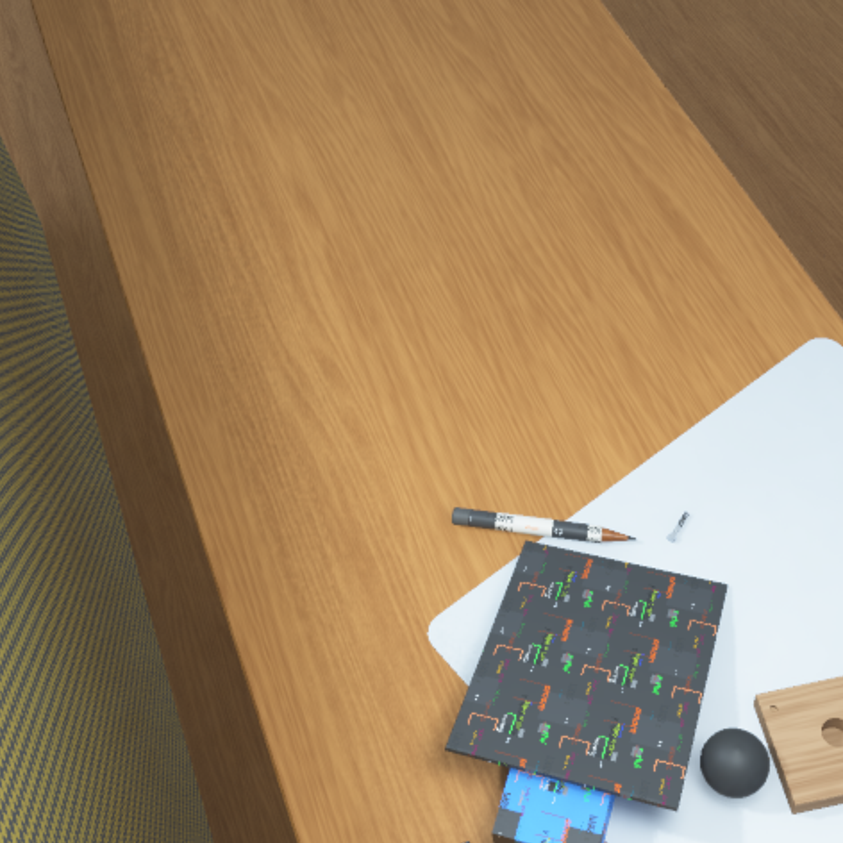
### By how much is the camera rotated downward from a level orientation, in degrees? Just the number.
53

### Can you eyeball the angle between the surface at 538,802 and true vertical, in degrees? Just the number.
90

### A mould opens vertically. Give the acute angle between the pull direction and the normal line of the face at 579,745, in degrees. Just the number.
14

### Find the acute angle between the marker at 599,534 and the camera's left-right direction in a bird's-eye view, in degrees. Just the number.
12

